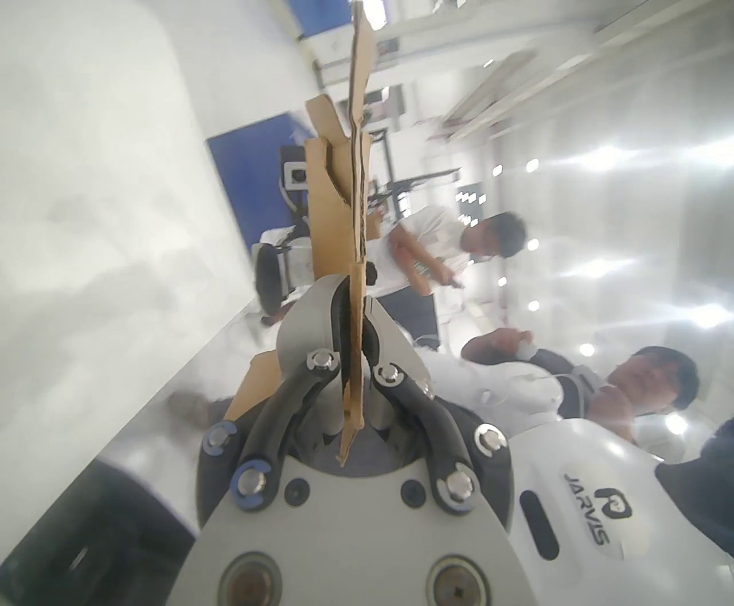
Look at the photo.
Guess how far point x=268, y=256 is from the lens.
0.250 metres

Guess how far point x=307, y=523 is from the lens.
0.054 metres

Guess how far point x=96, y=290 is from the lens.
0.312 metres

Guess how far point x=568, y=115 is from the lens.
4.689 metres

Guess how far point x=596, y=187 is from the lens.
4.451 metres

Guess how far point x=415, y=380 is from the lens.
0.089 metres

